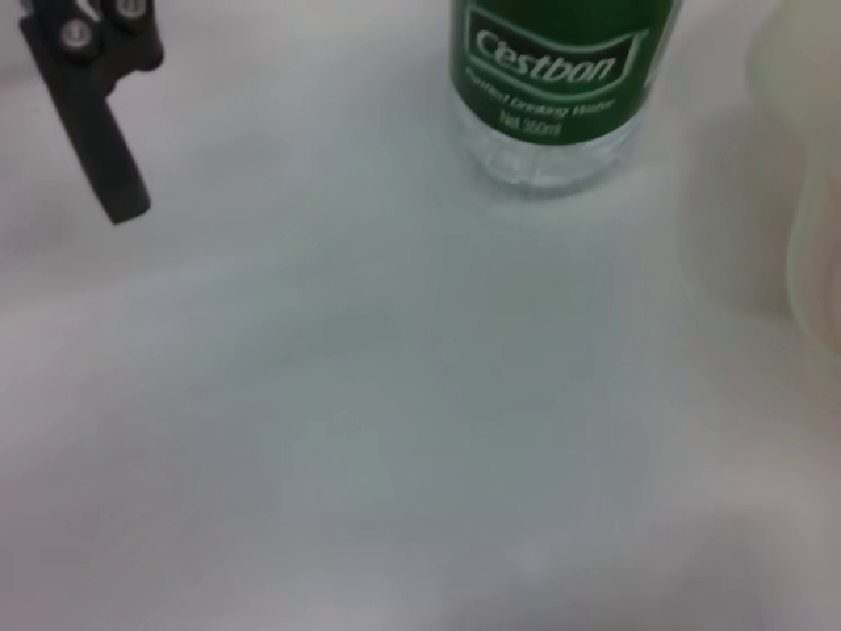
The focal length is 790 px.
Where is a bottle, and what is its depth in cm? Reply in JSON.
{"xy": [553, 75], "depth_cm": 19.2}
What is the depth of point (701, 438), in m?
0.21
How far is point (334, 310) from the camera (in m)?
0.23
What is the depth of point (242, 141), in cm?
25.6
